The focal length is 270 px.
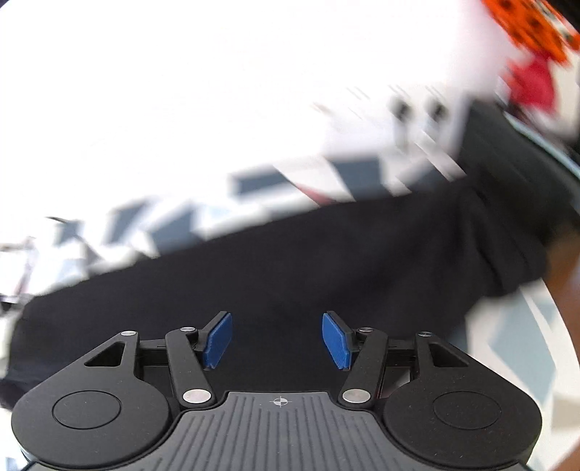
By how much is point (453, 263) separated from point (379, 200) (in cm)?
14.9

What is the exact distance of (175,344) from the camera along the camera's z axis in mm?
83

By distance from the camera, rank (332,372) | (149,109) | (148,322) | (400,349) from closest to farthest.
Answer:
1. (400,349)
2. (332,372)
3. (148,322)
4. (149,109)

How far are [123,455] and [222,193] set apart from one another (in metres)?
0.464

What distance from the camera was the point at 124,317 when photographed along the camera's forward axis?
0.318 metres

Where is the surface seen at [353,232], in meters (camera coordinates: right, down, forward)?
(0.098, -0.024, 0.339)

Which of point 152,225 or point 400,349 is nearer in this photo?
point 400,349

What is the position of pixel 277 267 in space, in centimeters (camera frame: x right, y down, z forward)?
(0.1, 1.9, 32.1)

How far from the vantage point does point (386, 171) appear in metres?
0.440

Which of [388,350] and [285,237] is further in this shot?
[285,237]

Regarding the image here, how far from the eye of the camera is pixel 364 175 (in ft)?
1.450

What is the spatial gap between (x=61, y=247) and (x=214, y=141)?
1.381ft

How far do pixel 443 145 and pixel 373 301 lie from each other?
40.2cm

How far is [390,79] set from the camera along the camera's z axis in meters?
0.363

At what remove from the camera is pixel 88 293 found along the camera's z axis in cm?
36.2

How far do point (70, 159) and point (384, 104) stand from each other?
1.980 feet

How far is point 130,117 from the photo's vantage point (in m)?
0.376

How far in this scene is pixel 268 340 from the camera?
0.268 metres

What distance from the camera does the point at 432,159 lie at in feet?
1.475

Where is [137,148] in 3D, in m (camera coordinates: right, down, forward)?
(-0.254, -0.187, 0.421)

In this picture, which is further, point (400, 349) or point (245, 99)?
point (245, 99)

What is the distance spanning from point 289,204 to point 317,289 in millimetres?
173

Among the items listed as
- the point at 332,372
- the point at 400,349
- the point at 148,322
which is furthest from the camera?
the point at 148,322
